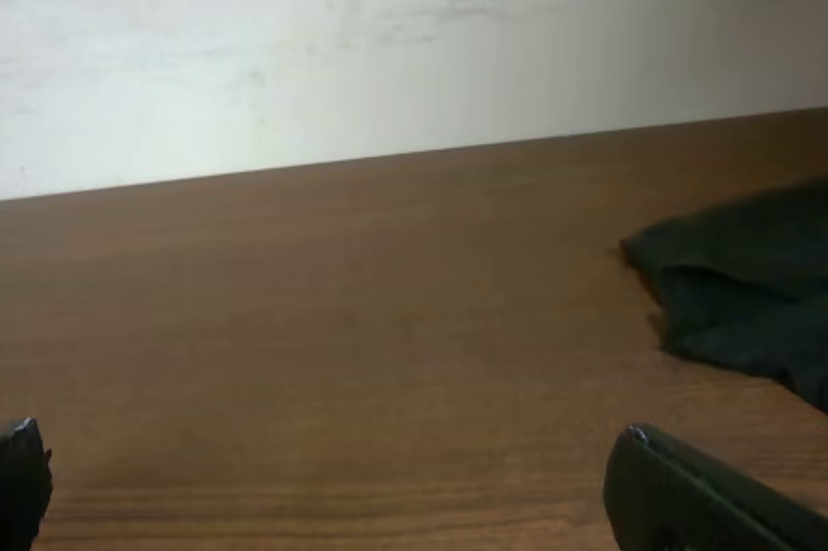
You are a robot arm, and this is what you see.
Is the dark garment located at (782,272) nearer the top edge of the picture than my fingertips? Yes.
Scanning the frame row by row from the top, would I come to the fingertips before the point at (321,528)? Yes.
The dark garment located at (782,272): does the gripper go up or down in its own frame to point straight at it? Down.
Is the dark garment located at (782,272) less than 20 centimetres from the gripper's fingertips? No.
